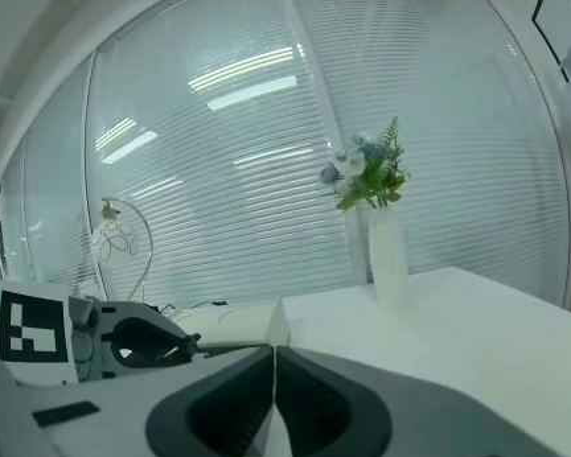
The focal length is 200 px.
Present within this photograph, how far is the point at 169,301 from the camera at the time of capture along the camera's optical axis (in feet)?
2.181

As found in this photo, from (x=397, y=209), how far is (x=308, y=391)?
23.33 inches

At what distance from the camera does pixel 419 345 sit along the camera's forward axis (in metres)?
0.240

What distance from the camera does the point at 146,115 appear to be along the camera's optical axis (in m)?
0.649

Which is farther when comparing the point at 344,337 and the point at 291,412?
the point at 344,337

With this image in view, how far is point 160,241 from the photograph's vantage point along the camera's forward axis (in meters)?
0.658

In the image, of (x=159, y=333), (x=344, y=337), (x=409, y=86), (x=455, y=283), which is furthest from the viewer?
(x=409, y=86)

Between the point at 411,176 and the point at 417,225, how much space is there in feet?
0.479

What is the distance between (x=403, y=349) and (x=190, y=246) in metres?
0.654

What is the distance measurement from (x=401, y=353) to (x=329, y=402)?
0.261m

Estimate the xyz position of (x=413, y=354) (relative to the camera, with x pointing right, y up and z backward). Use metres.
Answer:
(0.185, -0.175, -0.226)

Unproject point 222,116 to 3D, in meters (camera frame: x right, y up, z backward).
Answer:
(-0.205, 0.379, -0.611)

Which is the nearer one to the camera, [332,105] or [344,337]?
[344,337]

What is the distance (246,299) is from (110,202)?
0.511 metres

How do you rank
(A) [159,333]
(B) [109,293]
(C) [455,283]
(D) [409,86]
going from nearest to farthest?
(A) [159,333] < (C) [455,283] < (D) [409,86] < (B) [109,293]

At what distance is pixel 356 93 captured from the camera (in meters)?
0.553

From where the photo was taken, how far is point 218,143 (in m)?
0.616

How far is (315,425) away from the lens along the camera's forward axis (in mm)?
63

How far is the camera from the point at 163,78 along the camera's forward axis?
63.6 centimetres

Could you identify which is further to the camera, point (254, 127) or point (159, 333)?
point (254, 127)

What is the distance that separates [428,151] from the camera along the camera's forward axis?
0.531 metres

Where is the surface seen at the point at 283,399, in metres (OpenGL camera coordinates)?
(0.000, -0.091, -0.085)

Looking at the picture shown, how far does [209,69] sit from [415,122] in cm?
72.8
